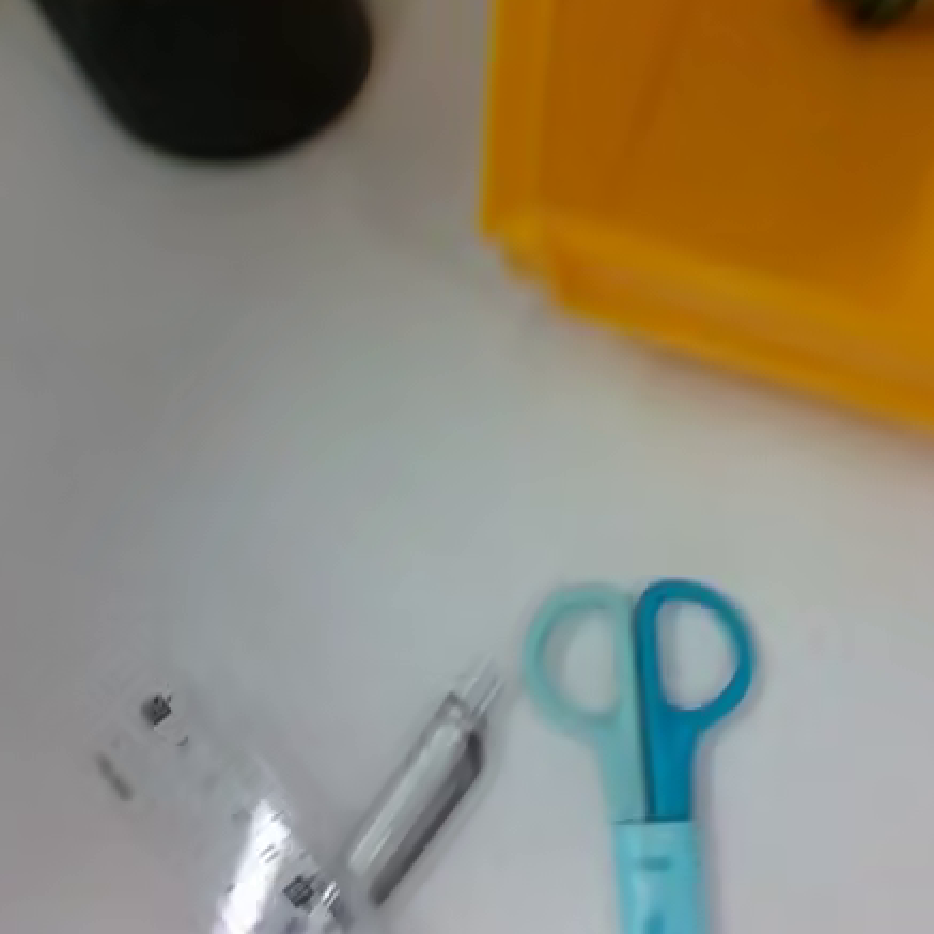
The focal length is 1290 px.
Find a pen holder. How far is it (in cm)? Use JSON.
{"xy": [191, 22], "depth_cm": 30.2}
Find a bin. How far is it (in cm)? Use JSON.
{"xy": [736, 289], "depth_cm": 26.9}
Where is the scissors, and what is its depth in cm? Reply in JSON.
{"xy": [648, 719], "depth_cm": 29.4}
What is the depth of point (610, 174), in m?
0.34
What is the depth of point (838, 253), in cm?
34.0
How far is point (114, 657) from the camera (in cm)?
31.0
